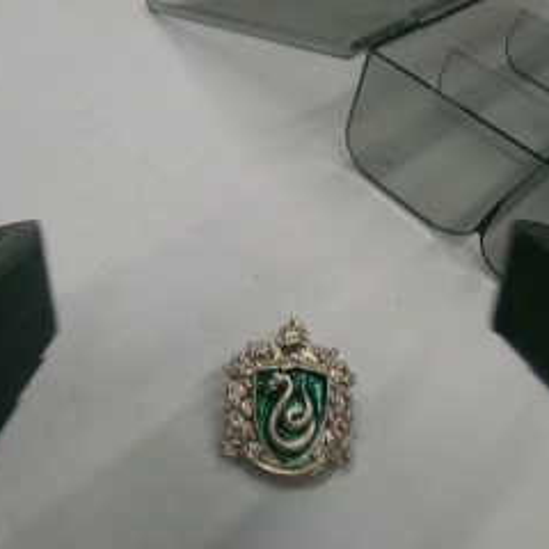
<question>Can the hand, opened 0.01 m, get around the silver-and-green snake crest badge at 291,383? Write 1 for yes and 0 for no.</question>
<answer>0</answer>
